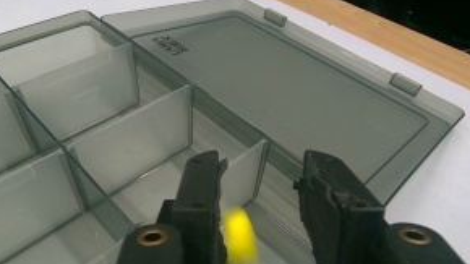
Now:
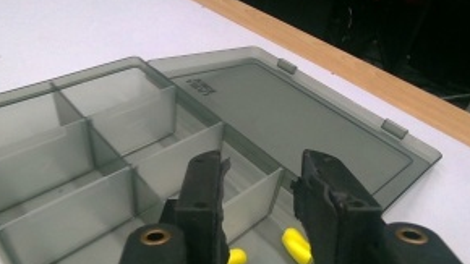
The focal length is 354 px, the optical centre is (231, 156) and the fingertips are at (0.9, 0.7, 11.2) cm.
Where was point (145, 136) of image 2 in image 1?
[100, 109]
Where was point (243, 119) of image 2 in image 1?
[221, 82]
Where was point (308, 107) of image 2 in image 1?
[301, 64]
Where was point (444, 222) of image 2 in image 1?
out of view
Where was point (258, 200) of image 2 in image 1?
[240, 180]
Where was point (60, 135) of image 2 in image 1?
out of view
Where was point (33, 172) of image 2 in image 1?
out of view
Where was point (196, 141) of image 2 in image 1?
[159, 109]
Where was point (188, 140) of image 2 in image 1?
[148, 107]
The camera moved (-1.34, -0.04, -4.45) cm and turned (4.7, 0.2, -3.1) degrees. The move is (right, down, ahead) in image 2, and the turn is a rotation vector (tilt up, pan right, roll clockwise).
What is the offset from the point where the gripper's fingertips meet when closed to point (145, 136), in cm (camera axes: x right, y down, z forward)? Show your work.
Same point in image 1: (100, 109)
Lens distortion: small
Corrected for the turn = (100, 109) rotated by (-4.7, -0.2, 3.1) degrees = (102, 131)
Shift in x = 102 - 145 = -43 px
Pixels from centre = 102 - 231 = -129 px
Depth = (focal length × move right - pixels from centre × move ahead) / shift = (354 × (-1.34) - (-129) × (-4.45)) / (-43) = (-474.36 - 574.05) / (-43) = -1048.41 / (-43) = 24.4 cm
Right of the camera = (x - centre x) × depth / focal length = (145 - 231) × 24.4 / 354 = -5.9 cm
Down from the camera = (y - centre y) × depth / focal length = (136 - 156) × 24.4 / 354 = -1.4 cm
Offset = (right, down, depth) - fingertips = (-5.9, -1.4, 24.4) - (0.9, 0.7, 11.2) = (-6.8, -2.1, 13.2) cm
Between the fingers? no
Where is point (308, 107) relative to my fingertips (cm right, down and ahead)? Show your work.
Same point in image 1: (301, 64)
Lens distortion: small
Corrected for the turn = (301, 64) rotated by (-4.7, -0.2, 3.1) degrees = (303, 98)
Shift in y = 98 - 107 = -9 px, too small to triangulate
Depth ≈ 30.3 cm
Right of the camera = (x - centre x) × depth / focal length = (308 - 231) × 30.3 / 354 = 6.6 cm
Down from the camera = (y - centre y) × depth / focal length = (107 - 156) × 30.3 / 354 = -4.2 cm
Offset = (right, down, depth) - fingertips = (6.6, -4.2, 30.3) - (0.9, 0.7, 11.2) = (5.7, -4.9, 19.1) cm
Between the fingers? no
